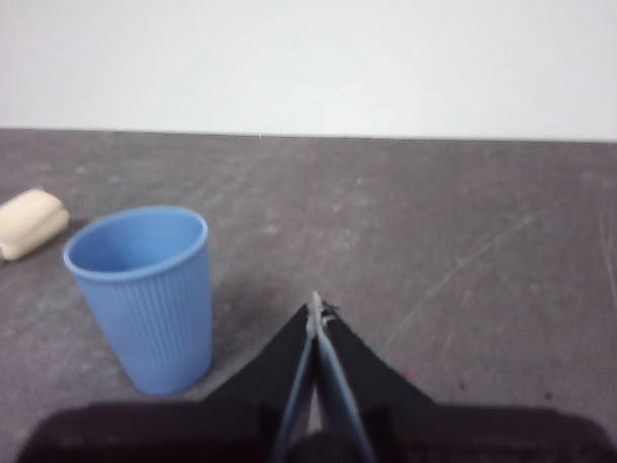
measured depth of the spot at pixel (x=373, y=228): 48.8 centimeters
cup pixel: (x=145, y=295)
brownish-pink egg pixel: not visible
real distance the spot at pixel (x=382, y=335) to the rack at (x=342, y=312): not in frame
